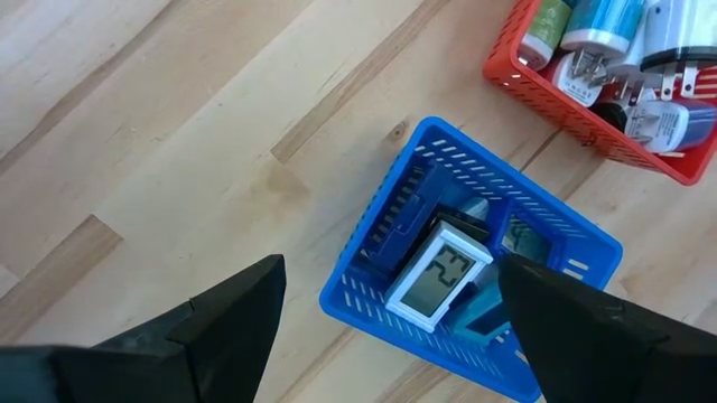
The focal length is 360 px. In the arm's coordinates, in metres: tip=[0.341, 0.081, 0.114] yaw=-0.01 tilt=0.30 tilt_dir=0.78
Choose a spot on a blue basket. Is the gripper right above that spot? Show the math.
Blue basket: pixel (586, 252)
Going straight down, the gripper lands at: (335, 207)
Gap right in the image ~ 0.154 m
Gap up in the image ~ -0.027 m
Image right, in the arm's axes = (cos(yaw), sin(yaw)) = (cos(-0.01), sin(-0.01)) = (1.000, -0.010)
Image up, in the arm's axes = (-sin(yaw), cos(yaw)) = (0.010, 1.000)
Move = gap right * image right + gap up * image up = 0.154 * (1.000, -0.010) + (-0.027) * (0.010, 1.000) = (0.154, -0.029) m
New position = tip + move = (0.341, 0.081) + (0.154, -0.029) = (0.495, 0.052) m
Distance to move = sqrt(0.154**2 + (-0.029)**2) = 0.157 m
Lined up (within 0.02 m)? 0.157 >= 0.02, so no
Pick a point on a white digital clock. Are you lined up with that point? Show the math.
White digital clock: pixel (452, 258)
Going straight down, the gripper lands at: (335, 207)
Gap right in the image ~ 0.061 m
Gap up in the image ~ -0.025 m
Image right, in the arm's axes = (cos(yaw), sin(yaw)) = (cos(-0.01), sin(-0.01)) = (1.000, -0.010)
Image up, in the arm's axes = (-sin(yaw), cos(yaw)) = (0.010, 1.000)
Move = gap right * image right + gap up * image up = 0.061 * (1.000, -0.010) + (-0.025) * (0.010, 1.000) = (0.061, -0.026) m
New position = tip + move = (0.341, 0.081) + (0.061, -0.026) = (0.402, 0.055) m
Distance to move = sqrt(0.061**2 + (-0.026)**2) = 0.066 m
Lined up (within 0.02 m)? 0.066 >= 0.02, so no
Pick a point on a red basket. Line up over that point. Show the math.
Red basket: pixel (506, 72)
Going straight down, the gripper lands at: (335, 207)
Gap right in the image ~ 0.094 m
Gap up in the image ~ 0.081 m
Image right, in the arm's axes = (cos(yaw), sin(yaw)) = (cos(-0.01), sin(-0.01)) = (1.000, -0.010)
Image up, in the arm's axes = (-sin(yaw), cos(yaw)) = (0.010, 1.000)
Move = gap right * image right + gap up * image up = 0.094 * (1.000, -0.010) + 0.081 * (0.010, 1.000) = (0.095, 0.080) m
New position = tip + move = (0.341, 0.081) + (0.095, 0.080) = (0.436, 0.161) m
Distance to move = sqrt(0.095**2 + 0.080**2) = 0.124 m
Lined up to begin with (within 0.02 m)? 0.124 >= 0.02, so no
